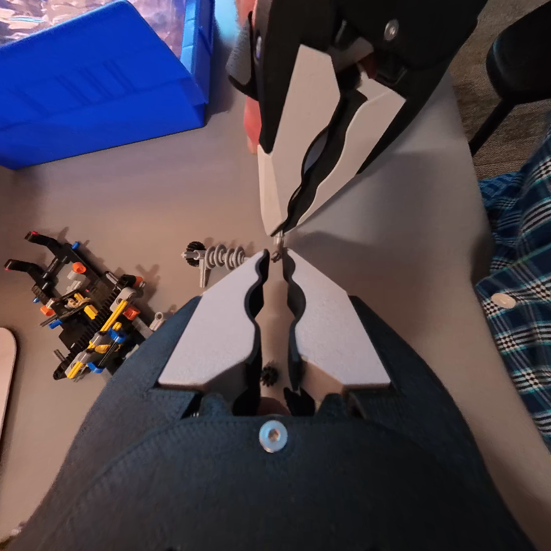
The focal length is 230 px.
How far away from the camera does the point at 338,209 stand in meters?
0.189

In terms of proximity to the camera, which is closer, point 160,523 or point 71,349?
point 160,523

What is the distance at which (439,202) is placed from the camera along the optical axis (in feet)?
0.568

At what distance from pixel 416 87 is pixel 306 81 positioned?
0.189 feet

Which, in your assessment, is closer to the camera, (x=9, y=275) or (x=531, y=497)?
(x=531, y=497)

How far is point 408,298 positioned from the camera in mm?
162

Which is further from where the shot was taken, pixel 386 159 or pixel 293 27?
pixel 386 159

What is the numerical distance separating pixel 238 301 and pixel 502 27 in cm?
178.9

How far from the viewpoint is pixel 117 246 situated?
22.8 centimetres

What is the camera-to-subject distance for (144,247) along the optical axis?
0.221m

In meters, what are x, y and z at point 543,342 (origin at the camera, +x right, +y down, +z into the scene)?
(0.130, 0.032, 0.112)

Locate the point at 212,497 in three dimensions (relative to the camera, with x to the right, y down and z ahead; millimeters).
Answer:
(-11, 39, 41)

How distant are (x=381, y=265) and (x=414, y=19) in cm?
12.5

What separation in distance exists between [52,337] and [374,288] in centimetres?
29.0

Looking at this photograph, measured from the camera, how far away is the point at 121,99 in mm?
205

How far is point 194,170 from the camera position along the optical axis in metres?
0.231

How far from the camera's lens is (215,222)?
0.211 m

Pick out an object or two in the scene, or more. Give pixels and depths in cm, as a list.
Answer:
- small black gear (269,376): 16.4 cm
- white board (6,358): 21.8 cm
- axle (222,258): 18.3 cm
- blue bin (89,83): 18.9 cm
- grey table (178,193): 22.8 cm
